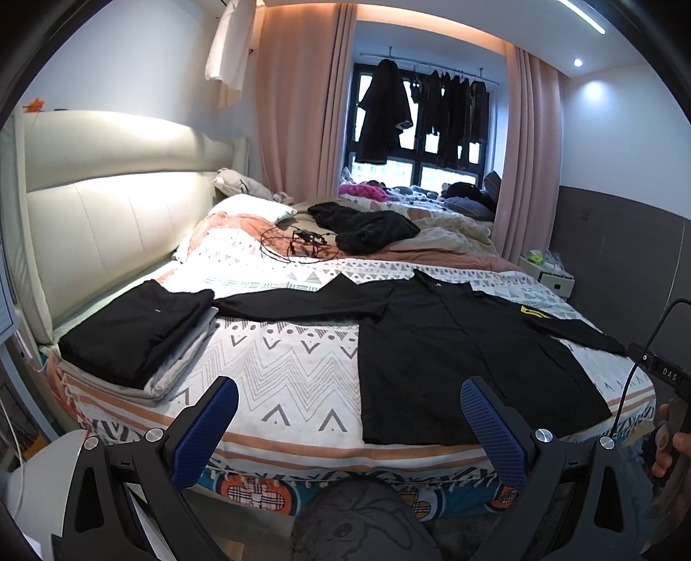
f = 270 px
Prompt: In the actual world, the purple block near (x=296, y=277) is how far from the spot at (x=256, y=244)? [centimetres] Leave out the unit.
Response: no purple block in this image

Prompt: Find a crumpled black garment and give the pixel.
Response: (x=367, y=225)

